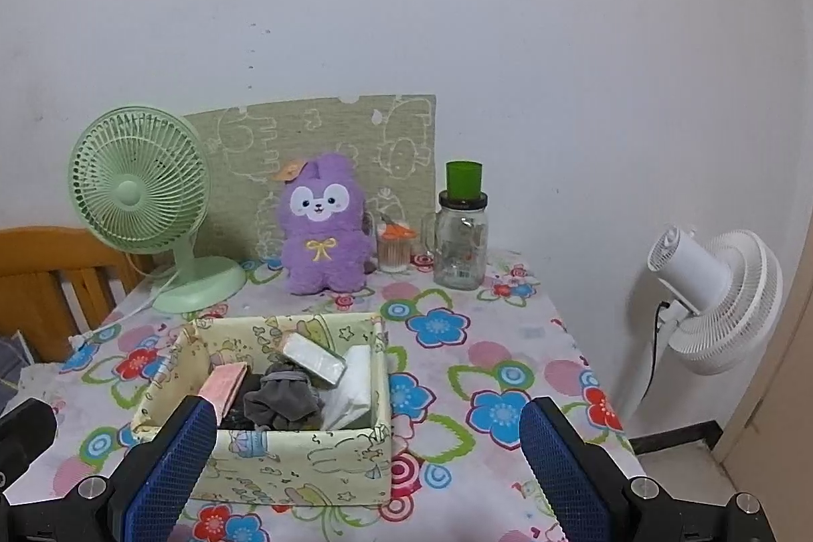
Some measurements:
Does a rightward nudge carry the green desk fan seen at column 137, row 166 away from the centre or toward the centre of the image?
Toward the centre.
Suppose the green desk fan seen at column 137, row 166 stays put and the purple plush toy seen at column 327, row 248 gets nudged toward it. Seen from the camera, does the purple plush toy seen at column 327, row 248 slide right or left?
Left.
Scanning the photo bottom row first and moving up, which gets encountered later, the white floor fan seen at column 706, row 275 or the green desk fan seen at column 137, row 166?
The green desk fan.
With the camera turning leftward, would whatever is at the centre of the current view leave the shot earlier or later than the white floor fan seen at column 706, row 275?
Later.
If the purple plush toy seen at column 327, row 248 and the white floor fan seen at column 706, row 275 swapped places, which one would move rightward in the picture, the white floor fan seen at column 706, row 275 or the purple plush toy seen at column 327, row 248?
The purple plush toy.
